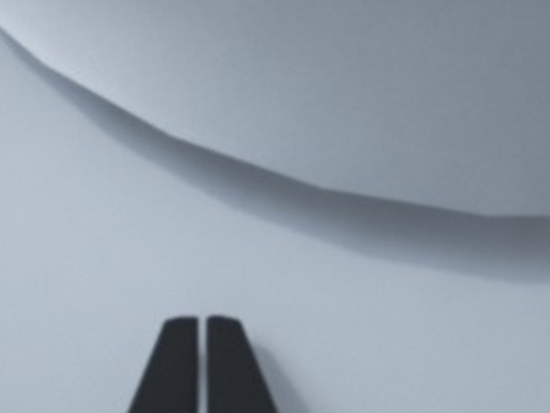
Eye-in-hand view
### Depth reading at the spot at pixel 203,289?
about 10.2 cm

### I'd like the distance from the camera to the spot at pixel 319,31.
about 9.8 cm

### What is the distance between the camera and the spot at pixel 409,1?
about 10.0 cm

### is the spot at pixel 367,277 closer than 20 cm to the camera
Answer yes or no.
yes

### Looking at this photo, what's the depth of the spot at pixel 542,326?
about 10.1 cm

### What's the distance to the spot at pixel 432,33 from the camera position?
about 9.8 cm

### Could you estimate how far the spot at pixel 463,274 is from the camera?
about 10.2 cm

